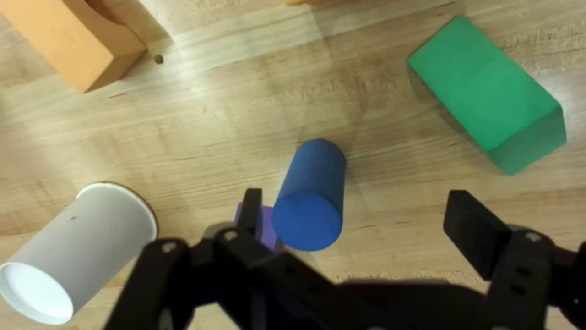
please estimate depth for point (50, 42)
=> 20.0 centimetres
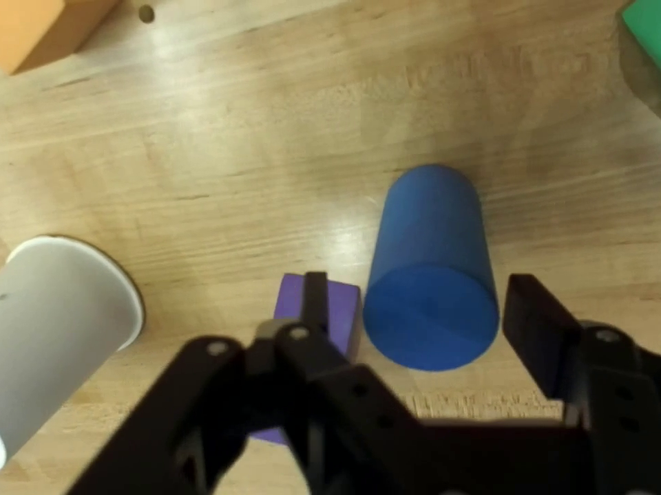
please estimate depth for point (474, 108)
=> 18.8 centimetres
